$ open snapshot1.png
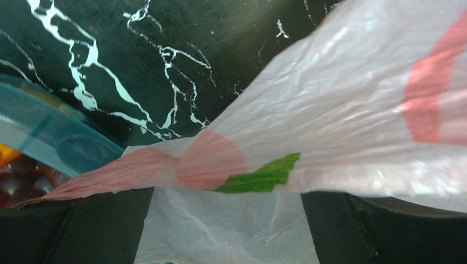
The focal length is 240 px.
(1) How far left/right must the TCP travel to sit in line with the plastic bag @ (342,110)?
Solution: Right: 0.091 m.
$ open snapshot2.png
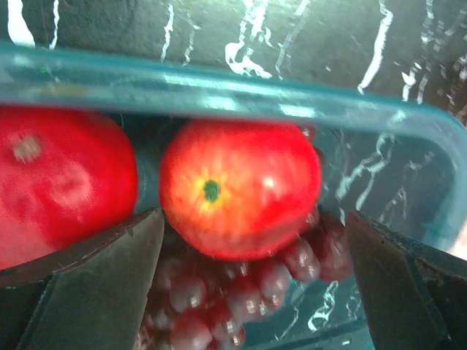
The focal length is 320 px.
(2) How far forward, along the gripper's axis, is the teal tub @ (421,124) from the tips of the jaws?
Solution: 0.023 m.
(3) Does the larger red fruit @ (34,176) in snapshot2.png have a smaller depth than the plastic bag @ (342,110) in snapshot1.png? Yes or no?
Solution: Yes.
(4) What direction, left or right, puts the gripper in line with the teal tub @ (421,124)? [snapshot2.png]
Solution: Right.
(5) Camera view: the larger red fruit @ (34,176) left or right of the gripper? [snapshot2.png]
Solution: Left.
